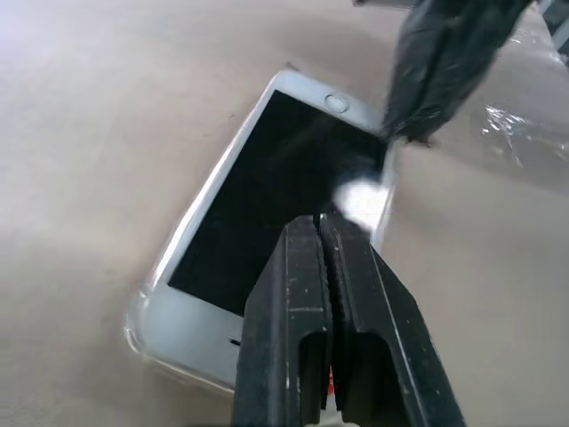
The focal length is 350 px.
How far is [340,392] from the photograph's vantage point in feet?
0.203

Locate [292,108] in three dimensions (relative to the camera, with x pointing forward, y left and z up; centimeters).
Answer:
(13.4, -0.3, 4.1)

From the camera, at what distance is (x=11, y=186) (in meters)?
0.104

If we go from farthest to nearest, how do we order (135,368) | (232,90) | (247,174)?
(232,90) → (247,174) → (135,368)

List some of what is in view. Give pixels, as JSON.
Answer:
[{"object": "clear plastic phone case", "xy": [151, 342]}]

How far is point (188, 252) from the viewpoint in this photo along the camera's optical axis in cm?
9.7

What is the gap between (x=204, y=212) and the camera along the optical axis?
4.12 inches

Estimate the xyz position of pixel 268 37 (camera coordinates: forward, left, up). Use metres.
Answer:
(0.178, 0.009, 0.091)

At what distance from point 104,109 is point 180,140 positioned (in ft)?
0.103

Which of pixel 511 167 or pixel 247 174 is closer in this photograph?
pixel 247 174

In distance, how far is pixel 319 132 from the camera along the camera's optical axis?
126 mm

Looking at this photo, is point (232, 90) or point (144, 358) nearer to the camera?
point (144, 358)

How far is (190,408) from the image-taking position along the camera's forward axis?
0.083 metres

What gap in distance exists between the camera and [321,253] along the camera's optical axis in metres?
0.071

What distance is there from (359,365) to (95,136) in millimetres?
114

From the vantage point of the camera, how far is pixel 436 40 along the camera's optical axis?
0.354 ft

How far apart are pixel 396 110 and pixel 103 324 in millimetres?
112

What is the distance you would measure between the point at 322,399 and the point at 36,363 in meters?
0.071
